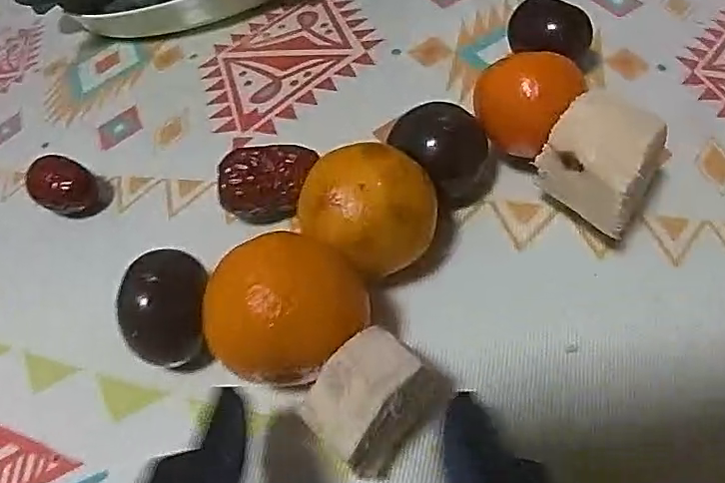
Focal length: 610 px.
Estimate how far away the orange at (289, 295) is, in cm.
12.7
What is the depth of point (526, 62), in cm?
15.1
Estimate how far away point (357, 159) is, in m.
0.142
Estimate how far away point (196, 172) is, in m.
0.198
